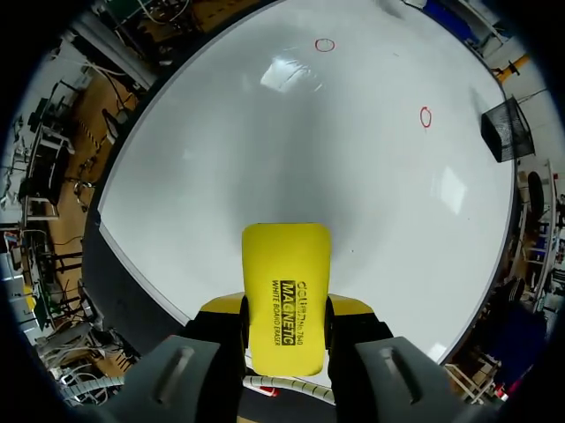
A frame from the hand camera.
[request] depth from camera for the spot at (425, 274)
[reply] Estimated at 0.155 metres.
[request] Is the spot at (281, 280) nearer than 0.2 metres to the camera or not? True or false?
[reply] true
